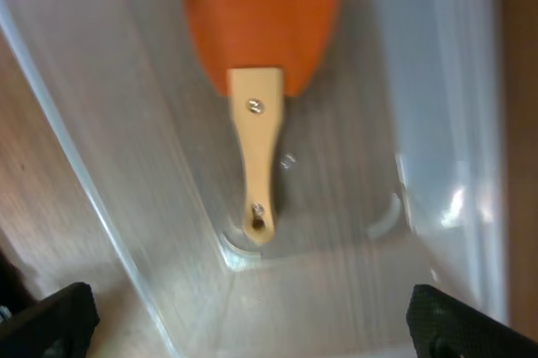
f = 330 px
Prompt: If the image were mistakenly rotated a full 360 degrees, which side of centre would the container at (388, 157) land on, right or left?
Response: right

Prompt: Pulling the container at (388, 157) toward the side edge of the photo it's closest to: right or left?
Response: right

